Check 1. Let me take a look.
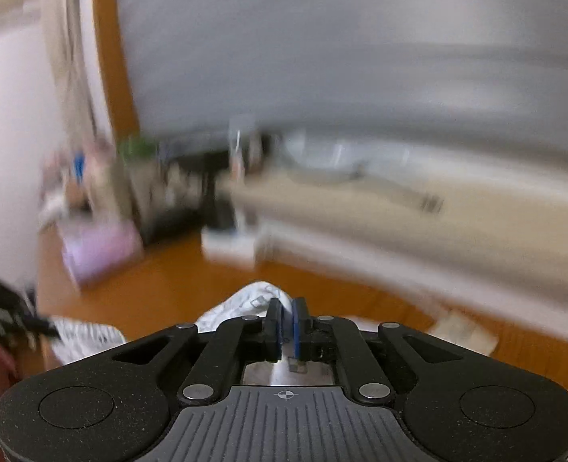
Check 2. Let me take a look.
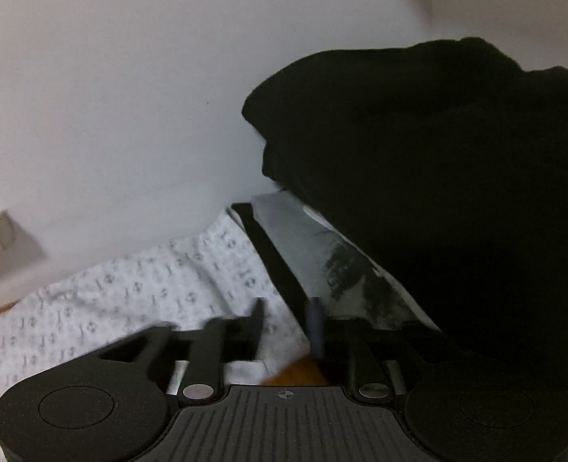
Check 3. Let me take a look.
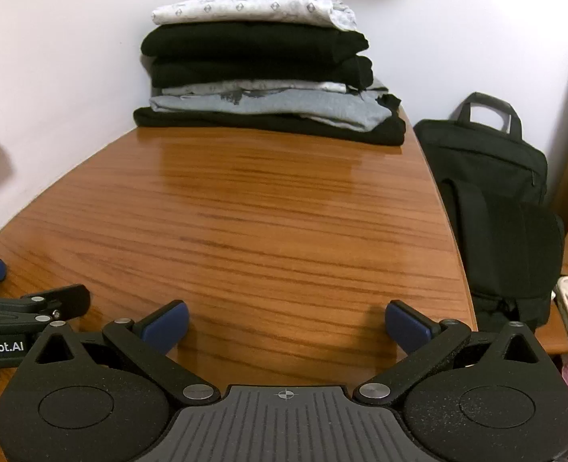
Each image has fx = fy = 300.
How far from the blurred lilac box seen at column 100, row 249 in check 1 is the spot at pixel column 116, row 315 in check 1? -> about 0.161 m
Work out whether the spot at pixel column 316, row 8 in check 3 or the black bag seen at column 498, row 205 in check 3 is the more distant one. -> the black bag seen at column 498, row 205 in check 3
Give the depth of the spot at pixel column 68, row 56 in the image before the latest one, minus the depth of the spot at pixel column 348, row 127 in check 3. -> -0.174 m
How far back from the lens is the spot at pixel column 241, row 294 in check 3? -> about 0.167 m
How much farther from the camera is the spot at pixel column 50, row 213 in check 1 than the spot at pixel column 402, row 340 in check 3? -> 0.907 m
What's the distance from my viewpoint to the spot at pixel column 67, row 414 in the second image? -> about 0.041 m
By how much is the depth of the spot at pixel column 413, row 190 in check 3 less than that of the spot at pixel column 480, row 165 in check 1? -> 0.072 m
